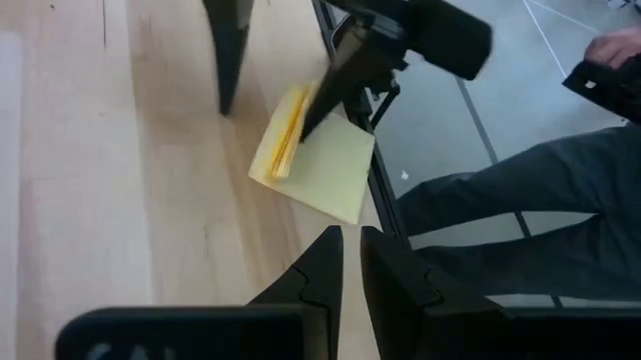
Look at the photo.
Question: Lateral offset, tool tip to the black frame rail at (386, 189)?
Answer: To line the gripper up with the black frame rail at (386, 189), it needs to move 3.6cm right.

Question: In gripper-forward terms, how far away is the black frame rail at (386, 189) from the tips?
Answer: Only counting the approach direction, the black frame rail at (386, 189) is forward of the fingertip plane by 12.9cm.

